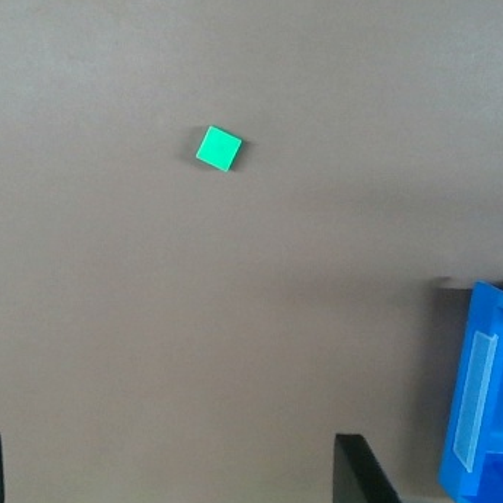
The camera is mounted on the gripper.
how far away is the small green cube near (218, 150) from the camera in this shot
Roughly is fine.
Approx. 0.58 meters
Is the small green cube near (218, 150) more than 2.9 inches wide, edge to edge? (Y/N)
N
